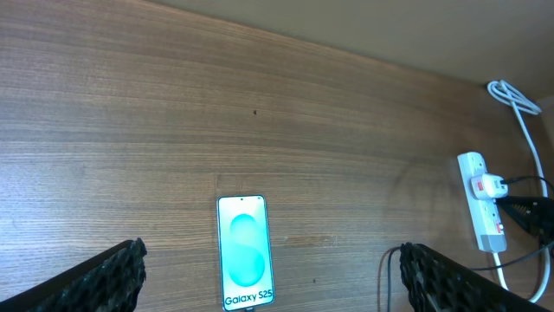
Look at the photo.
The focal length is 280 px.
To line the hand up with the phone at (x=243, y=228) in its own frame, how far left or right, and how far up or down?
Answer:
0.046 metres to the left; 0.186 metres down.
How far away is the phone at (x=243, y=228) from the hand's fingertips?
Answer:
0.302 metres.
